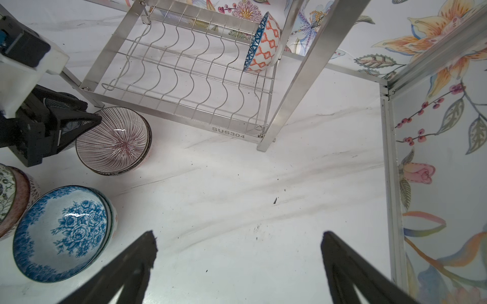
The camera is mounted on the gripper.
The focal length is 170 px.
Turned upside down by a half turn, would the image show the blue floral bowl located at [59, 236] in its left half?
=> no
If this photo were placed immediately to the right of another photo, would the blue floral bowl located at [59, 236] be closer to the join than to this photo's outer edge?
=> yes
